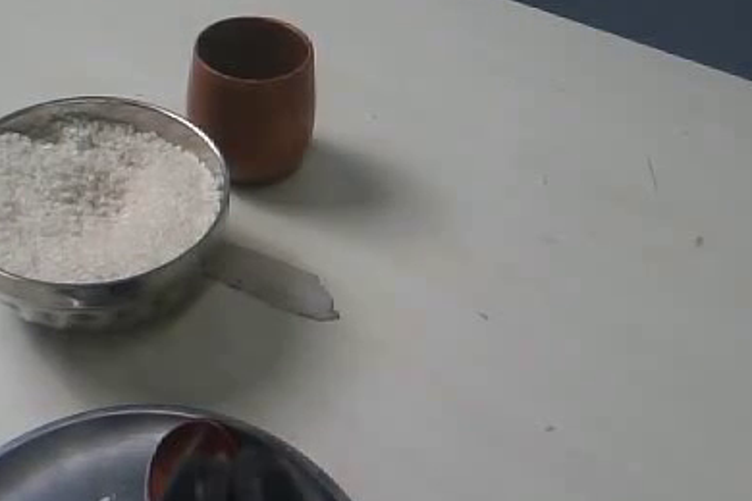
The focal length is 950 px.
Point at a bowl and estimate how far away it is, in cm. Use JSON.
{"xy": [114, 303], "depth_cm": 42.5}
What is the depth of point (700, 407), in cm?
45.4
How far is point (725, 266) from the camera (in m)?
0.520
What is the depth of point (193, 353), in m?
0.469
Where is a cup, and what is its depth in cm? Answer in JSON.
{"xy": [234, 114], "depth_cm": 51.0}
